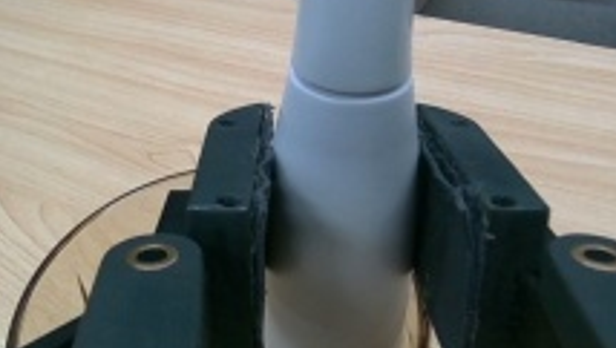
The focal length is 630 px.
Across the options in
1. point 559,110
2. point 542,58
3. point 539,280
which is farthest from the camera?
point 542,58

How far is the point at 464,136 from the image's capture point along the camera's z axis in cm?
9.5

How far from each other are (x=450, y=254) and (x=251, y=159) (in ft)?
0.10

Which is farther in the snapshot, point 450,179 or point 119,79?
point 119,79

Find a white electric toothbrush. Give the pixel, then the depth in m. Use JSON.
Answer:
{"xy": [343, 130], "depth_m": 0.086}

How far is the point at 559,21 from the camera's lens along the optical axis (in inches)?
58.65

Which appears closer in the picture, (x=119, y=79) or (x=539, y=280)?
(x=539, y=280)

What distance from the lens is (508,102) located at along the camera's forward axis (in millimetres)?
328

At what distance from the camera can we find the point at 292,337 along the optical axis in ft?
0.33

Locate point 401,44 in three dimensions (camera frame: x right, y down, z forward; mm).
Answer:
(13, -18, 84)

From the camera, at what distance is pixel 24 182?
0.978 ft

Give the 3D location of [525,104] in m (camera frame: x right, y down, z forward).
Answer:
(0.112, -0.036, 0.326)

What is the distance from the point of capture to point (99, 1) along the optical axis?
0.44 m

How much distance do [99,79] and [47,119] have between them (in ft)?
0.14

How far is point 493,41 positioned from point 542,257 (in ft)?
1.06

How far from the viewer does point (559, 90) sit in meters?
0.34

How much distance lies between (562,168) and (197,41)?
0.746 ft

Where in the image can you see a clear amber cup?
(53,277)

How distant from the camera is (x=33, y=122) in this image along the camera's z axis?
1.095 ft
